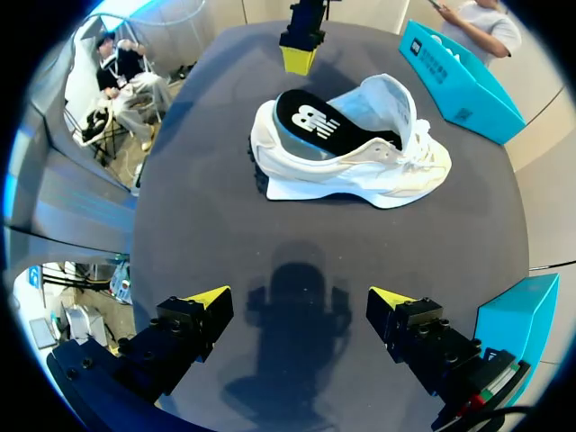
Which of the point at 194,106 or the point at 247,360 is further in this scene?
the point at 194,106

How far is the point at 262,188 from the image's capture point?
10.12 inches

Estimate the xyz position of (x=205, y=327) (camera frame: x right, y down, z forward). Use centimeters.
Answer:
(-4.3, 4.8, 6.8)

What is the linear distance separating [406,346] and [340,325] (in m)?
0.179

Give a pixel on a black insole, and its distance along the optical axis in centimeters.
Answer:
(314, 118), 17.0 centimeters

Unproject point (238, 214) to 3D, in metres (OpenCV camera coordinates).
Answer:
(-0.084, -0.009, 0.249)

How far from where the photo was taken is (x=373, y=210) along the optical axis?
0.250 m

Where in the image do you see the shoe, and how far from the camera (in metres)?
[360, 157], 0.166 metres

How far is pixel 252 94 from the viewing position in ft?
0.992

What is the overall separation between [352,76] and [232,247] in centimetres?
41.4

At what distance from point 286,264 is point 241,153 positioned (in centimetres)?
17.9

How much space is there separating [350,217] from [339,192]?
40 mm

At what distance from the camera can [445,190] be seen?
257mm

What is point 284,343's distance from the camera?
0.695 feet

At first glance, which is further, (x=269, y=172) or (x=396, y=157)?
(x=269, y=172)

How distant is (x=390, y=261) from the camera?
0.769 feet

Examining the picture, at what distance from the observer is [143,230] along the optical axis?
24.4cm

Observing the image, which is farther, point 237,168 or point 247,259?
point 237,168

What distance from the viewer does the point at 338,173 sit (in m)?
0.184
